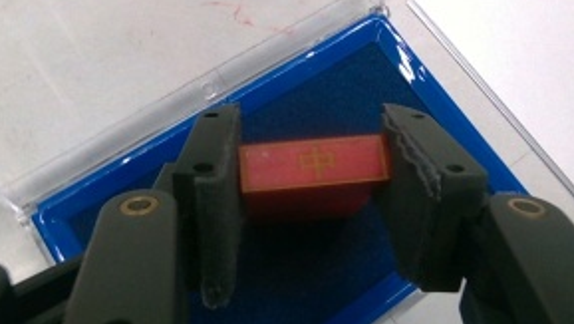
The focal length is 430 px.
From where the picture was taken, point (563, 60) is about 6.9 inches away.
The depth at point (138, 70) is 6.2 inches.
A string stretched from point (435, 177) to point (138, 70) would measure 4.7 inches.
The difference in camera distance, point (561, 102) minus point (435, 177), is 3.5 inches.
The distance from point (197, 6) to point (193, 197) is 4.4 inches.
Seen from the camera, point (197, 6) lies at a depth of 6.6 inches.
